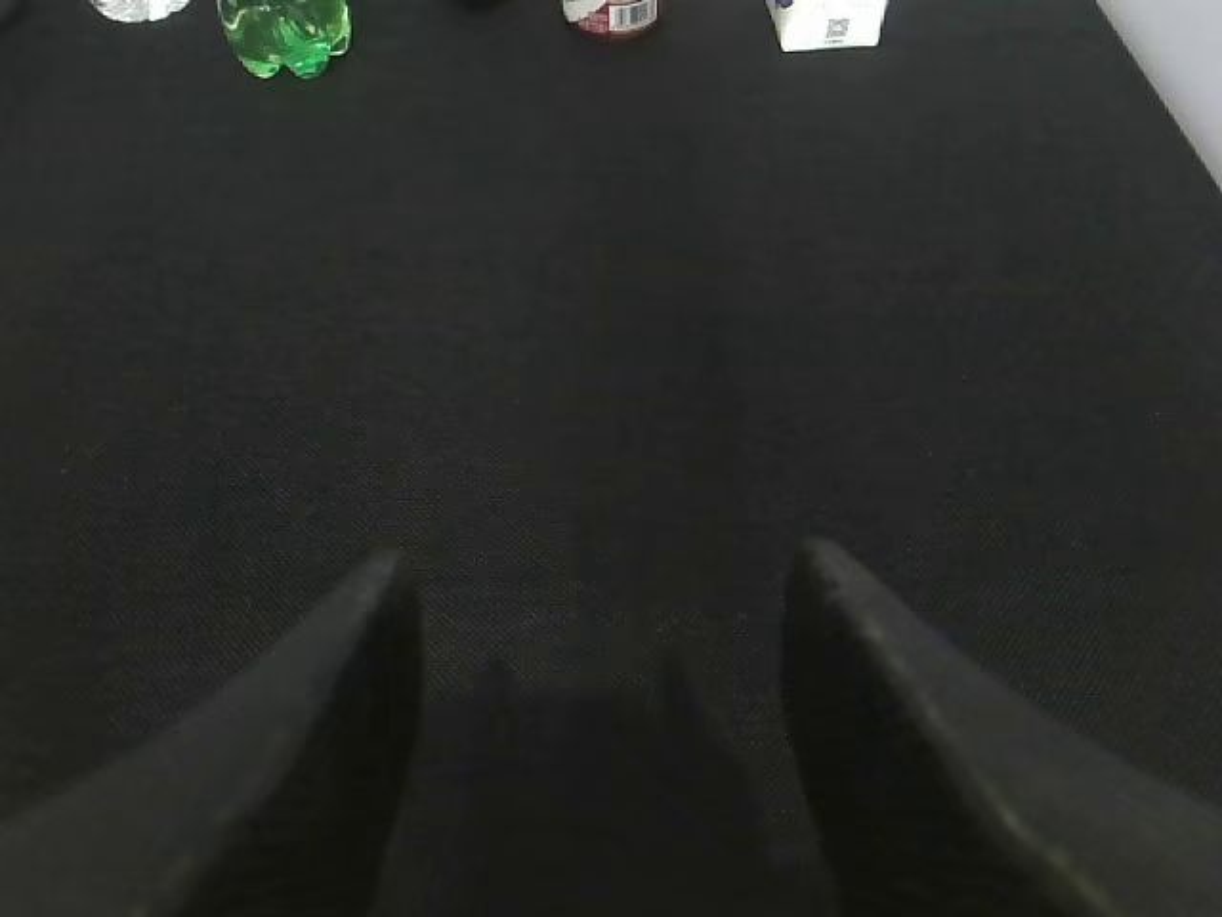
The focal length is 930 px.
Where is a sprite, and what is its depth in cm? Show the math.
Pixel: (285, 37)
Endpoints: (228, 40), (352, 40)
Size in pixels = 352 - 228 = 124 px
Real size: about 5.4 cm
Distance = focal length * real size / size in pixels = 930 * 5.4 / 124 = 40.5 cm
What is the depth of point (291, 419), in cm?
31.8
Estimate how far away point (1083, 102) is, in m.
0.419
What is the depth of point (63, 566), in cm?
28.6
